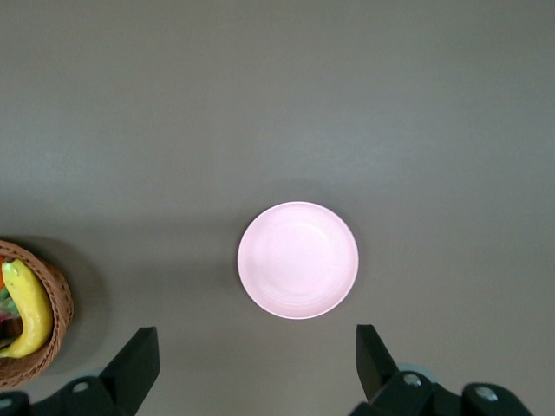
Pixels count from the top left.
**Question:** If you want to line up with the pink plate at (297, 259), is it a left or a right move?
**Answer:** Right, I think.

**Question:** If the gripper moves 18 cm in the direction it points, is it still short of the pink plate, or not?
**Answer:** Yes.

